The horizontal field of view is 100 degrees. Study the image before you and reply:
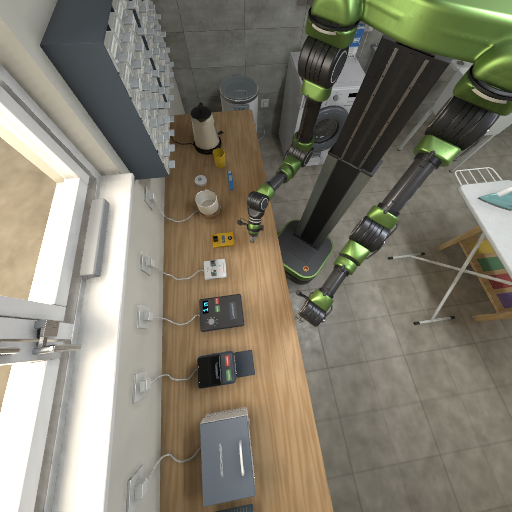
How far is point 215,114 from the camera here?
1.53 metres

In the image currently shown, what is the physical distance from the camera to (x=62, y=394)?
51.6 centimetres

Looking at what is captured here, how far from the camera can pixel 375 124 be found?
85.3cm

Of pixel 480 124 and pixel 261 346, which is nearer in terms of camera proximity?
pixel 480 124

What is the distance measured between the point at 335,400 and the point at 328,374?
7.20 inches

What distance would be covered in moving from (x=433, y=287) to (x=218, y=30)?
9.714ft

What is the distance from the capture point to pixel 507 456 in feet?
5.13

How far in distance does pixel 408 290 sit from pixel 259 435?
6.180 ft

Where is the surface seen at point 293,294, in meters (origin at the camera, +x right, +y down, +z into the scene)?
(0.348, 0.357, 1.967)

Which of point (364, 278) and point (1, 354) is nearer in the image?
point (1, 354)

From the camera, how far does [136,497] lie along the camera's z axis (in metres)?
0.61

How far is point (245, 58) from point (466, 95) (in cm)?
210.6

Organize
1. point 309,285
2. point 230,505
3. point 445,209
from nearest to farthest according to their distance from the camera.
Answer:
point 230,505
point 309,285
point 445,209

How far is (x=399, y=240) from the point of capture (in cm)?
220.4

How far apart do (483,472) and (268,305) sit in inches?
83.07

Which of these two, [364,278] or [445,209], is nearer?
[364,278]

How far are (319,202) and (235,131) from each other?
2.496ft

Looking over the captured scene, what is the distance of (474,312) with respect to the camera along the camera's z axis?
1.95 m

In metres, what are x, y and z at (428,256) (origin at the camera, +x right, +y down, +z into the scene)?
(1.744, 0.005, 2.145)

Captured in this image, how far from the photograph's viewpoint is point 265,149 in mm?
2625

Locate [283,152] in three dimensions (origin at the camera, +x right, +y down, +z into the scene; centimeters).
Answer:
(33.5, -126.2, 258.6)

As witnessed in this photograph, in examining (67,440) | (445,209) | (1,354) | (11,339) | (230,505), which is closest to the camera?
(1,354)

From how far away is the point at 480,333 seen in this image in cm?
188.1
